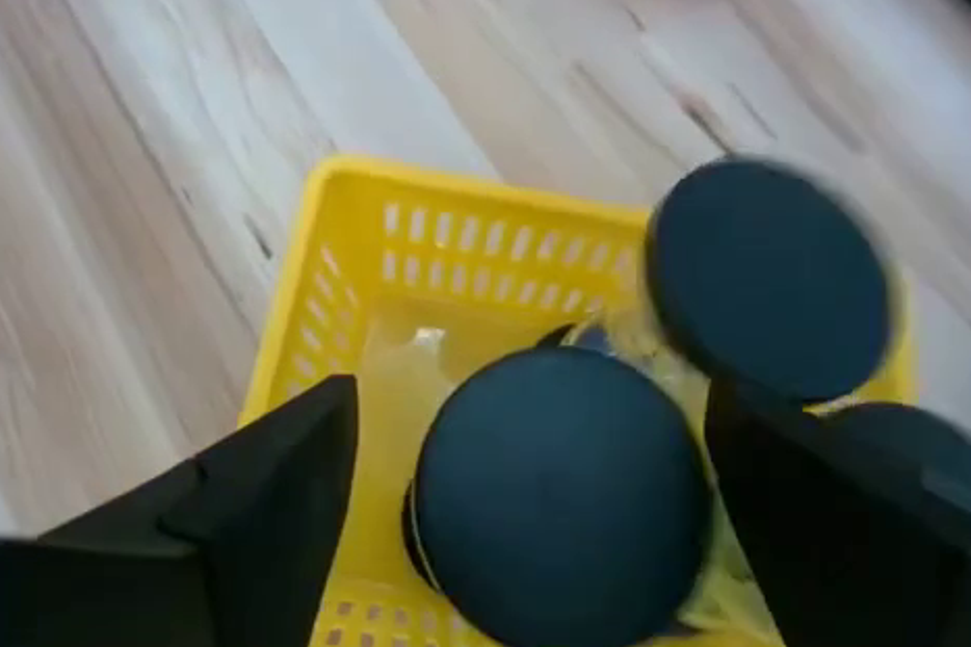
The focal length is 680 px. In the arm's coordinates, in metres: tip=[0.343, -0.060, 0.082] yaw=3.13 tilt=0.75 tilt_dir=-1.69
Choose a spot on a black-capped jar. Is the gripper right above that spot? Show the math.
Black-capped jar: pixel (560, 477)
Where the gripper would land: (537, 407)
Gap right in the picture: about 0.002 m
Gap up in the picture: about -0.011 m
Picture right, in the arm's axes = (cos(yaw), sin(yaw)) = (cos(3.13), sin(3.13)) = (-1.000, 0.012)
Picture up, in the arm's axes = (-sin(yaw), cos(yaw)) = (-0.012, -1.000)
Move = gap right * picture right + gap up * picture up = 0.002 * (-1.000, 0.012) + (-0.011) * (-0.012, -1.000) = (-0.002, 0.011) m
Goal = tip + move = (0.343, -0.060) + (-0.002, 0.011) = (0.341, -0.049) m
Length of the move = sqrt((-0.002)^2 + 0.011^2) = 0.011 m
Lined up (within 0.02 m)? 0.011 < 0.02, so yes
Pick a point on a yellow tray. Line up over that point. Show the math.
Yellow tray: pixel (352, 223)
Where the gripper would land: (537, 407)
Gap right in the picture: about -0.038 m
Gap up in the picture: about 0.060 m
Picture right, in the arm's axes = (cos(yaw), sin(yaw)) = (cos(3.13), sin(3.13)) = (-1.000, 0.012)
Picture up, in the arm's axes = (-sin(yaw), cos(yaw)) = (-0.012, -1.000)
Move = gap right * picture right + gap up * picture up = -0.038 * (-1.000, 0.012) + 0.060 * (-0.012, -1.000) = (0.037, -0.060) m
Goal = tip + move = (0.343, -0.060) + (0.037, -0.060) = (0.380, -0.120) m
Length of the move = sqrt(0.037^2 + (-0.060)^2) = 0.070 m
Lined up to begin with (within 0.02 m)? 0.070 >= 0.02, so no
